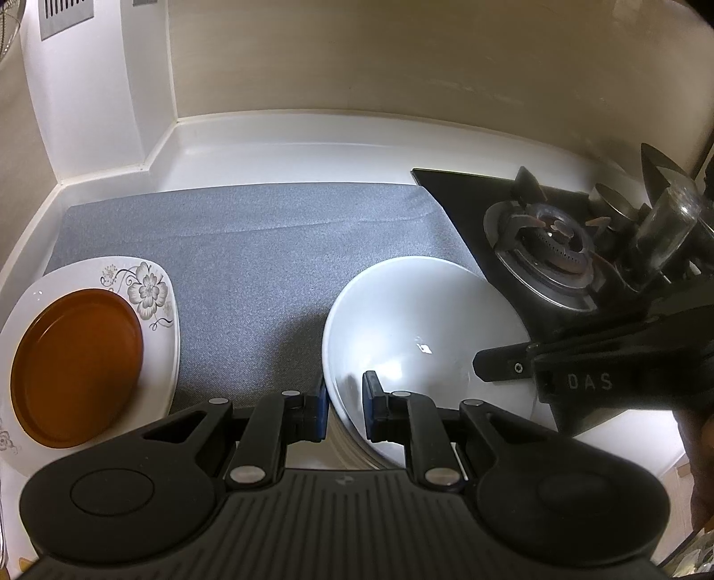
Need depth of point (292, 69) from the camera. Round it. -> Around 39 centimeters.
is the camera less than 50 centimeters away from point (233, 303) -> Yes.
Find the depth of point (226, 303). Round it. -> Around 28 centimeters.
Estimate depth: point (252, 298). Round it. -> Around 29 centimeters.
